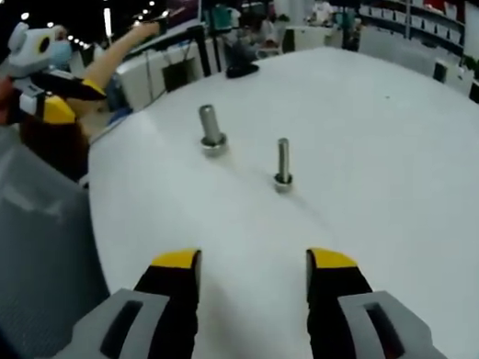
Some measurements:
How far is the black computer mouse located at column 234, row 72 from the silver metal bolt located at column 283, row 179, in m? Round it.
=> 0.42
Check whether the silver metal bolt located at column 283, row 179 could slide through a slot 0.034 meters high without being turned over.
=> No
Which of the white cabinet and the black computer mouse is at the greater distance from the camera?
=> white cabinet
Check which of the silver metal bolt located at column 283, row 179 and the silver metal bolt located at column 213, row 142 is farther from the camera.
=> silver metal bolt located at column 213, row 142
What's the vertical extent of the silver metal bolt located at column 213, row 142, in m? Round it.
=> 0.07
